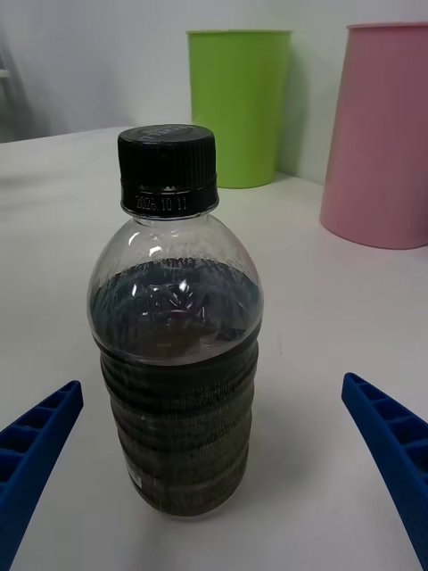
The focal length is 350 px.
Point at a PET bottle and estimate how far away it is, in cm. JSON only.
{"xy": [174, 358], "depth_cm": 11.4}
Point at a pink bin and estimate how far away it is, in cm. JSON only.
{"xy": [379, 134], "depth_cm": 36.5}
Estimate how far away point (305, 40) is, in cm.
54.3
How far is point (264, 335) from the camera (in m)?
0.298
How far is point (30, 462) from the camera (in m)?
0.097
